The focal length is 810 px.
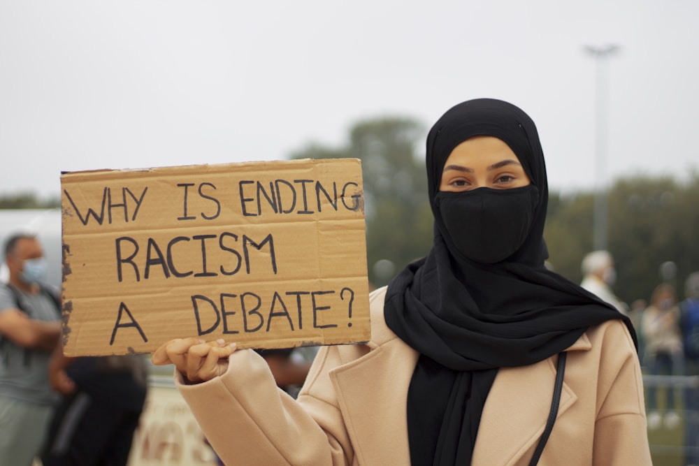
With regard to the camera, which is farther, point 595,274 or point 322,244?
point 595,274

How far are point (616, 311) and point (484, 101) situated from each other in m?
0.70

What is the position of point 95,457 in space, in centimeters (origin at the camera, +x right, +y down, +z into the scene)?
(-175, 155, 559)

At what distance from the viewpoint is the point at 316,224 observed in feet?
7.01

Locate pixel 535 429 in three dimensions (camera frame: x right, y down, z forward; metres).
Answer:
(0.49, 0.51, 2.12)

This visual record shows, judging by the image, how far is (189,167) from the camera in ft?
6.98

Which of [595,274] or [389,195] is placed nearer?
[595,274]

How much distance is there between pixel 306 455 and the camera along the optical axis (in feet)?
6.82

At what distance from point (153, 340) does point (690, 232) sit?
42065 millimetres

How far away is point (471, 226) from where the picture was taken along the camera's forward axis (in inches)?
88.4

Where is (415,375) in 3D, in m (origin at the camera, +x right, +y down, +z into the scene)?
(0.19, 0.40, 2.29)

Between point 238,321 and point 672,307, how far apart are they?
13.7 metres

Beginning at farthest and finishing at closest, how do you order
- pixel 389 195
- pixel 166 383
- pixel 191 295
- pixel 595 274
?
pixel 389 195
pixel 595 274
pixel 166 383
pixel 191 295

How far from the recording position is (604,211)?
37406mm

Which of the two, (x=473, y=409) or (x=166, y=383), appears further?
(x=166, y=383)

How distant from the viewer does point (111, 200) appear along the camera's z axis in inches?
83.7

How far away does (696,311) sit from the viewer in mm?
10688

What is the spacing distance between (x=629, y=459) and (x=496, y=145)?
35.0 inches

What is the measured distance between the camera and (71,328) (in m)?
2.09

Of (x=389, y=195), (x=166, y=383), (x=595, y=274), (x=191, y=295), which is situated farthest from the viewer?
(x=389, y=195)

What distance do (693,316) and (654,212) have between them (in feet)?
113

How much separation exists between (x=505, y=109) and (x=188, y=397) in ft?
3.87

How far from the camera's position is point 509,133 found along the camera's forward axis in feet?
7.38
